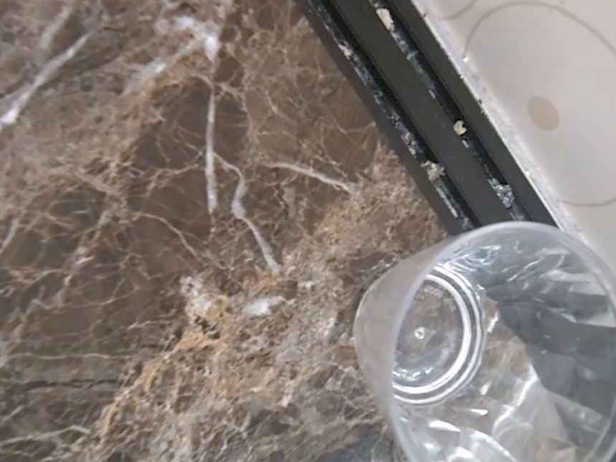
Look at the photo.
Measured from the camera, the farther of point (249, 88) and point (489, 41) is point (489, 41).
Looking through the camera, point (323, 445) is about 193 millimetres away.
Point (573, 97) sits 220 millimetres from the camera.
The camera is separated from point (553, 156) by 250 millimetres.
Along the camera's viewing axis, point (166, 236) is 191 millimetres out.
